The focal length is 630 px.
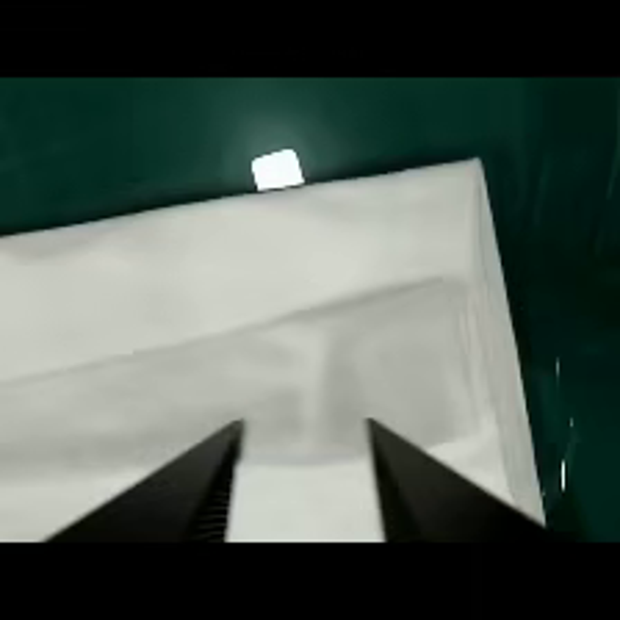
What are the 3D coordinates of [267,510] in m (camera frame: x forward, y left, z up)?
(0.242, 0.001, -0.063)

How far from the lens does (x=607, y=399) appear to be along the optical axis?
18.7 cm

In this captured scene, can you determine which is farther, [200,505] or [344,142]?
[344,142]

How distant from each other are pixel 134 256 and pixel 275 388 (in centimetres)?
6.9

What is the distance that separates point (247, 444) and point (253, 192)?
0.091 m

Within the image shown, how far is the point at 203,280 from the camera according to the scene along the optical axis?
0.220 meters

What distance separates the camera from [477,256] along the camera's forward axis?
0.617 feet

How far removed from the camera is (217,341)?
226 mm

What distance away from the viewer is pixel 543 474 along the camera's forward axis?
0.661ft

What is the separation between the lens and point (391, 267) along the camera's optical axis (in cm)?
19.7

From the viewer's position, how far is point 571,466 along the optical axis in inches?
7.77

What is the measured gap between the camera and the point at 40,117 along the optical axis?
0.224 meters

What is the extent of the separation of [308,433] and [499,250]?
0.295 ft

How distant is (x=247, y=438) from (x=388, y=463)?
9.1cm

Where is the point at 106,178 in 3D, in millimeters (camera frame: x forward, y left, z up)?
(223, 57, 58)

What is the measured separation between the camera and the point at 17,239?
0.793 ft

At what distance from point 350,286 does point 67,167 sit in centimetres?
11.0

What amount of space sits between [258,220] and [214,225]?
1.6cm

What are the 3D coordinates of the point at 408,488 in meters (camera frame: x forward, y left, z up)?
(0.137, -0.030, -0.031)

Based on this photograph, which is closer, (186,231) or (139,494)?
(139,494)
